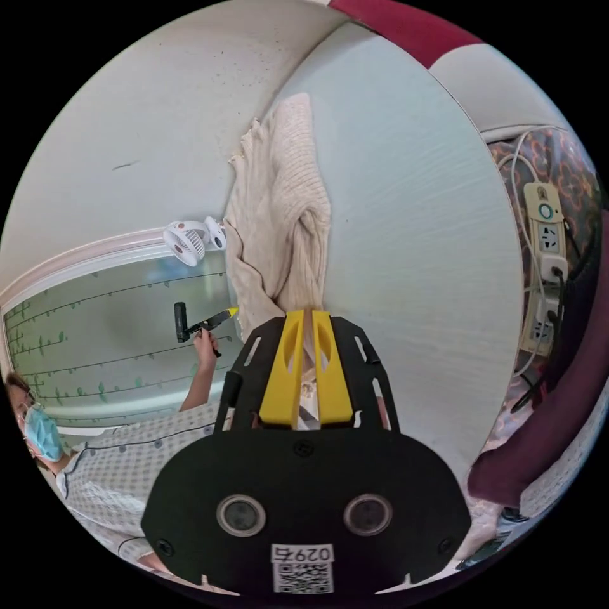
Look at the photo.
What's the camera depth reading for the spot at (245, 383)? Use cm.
7.0 centimetres

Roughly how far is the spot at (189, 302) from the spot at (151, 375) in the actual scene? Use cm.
41.5 centimetres

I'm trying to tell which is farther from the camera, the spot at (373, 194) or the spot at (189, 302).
The spot at (189, 302)

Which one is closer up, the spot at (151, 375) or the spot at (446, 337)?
The spot at (446, 337)

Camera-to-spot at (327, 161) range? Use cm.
13.8 centimetres

